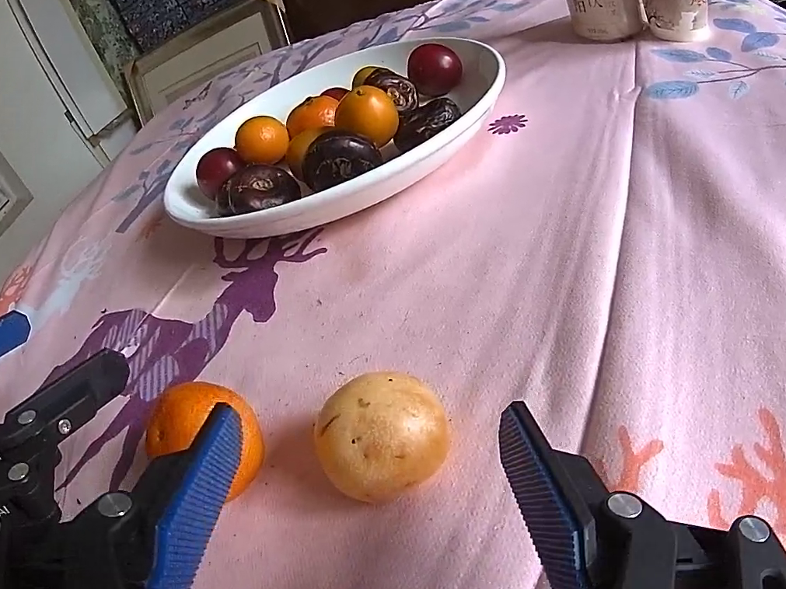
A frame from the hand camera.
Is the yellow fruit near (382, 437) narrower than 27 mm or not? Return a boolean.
false
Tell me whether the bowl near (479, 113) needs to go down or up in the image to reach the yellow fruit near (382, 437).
down
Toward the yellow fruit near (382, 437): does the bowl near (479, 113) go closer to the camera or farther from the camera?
closer
